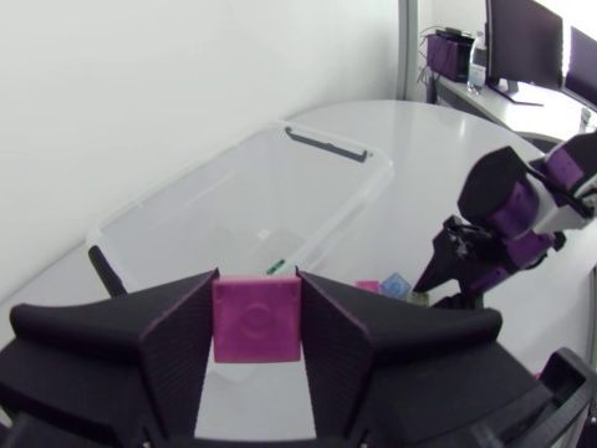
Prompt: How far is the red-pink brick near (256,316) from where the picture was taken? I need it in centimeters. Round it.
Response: 9 cm

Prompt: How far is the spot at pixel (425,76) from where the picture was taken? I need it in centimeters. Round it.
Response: 122 cm

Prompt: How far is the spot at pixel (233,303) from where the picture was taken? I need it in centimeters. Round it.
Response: 9 cm

